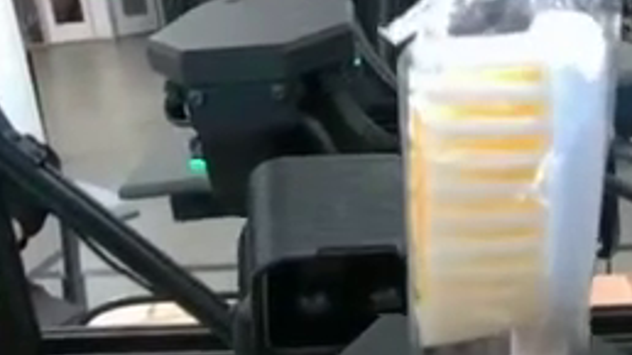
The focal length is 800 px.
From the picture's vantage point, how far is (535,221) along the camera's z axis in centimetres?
7.0

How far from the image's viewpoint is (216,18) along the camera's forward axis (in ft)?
0.867

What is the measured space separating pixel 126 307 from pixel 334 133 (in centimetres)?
61.8

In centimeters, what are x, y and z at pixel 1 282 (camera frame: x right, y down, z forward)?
(-25.7, 8.8, 67.9)

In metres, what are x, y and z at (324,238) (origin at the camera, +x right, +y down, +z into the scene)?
(0.003, 0.015, 0.188)

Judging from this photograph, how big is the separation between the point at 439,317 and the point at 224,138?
0.593 feet

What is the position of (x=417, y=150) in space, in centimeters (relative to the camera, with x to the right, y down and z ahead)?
(0.9, -0.2, 7.1)

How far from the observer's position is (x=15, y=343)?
0.695 m

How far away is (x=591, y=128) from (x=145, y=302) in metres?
0.786

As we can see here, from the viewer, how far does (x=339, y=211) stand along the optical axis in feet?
0.636

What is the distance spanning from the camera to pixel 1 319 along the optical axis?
688 millimetres

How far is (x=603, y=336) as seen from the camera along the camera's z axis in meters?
0.618

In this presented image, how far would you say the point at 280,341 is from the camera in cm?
21.0

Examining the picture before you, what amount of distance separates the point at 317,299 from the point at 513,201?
13.5 cm

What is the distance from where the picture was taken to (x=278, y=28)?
24.7 cm

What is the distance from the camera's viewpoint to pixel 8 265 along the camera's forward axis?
0.677 m
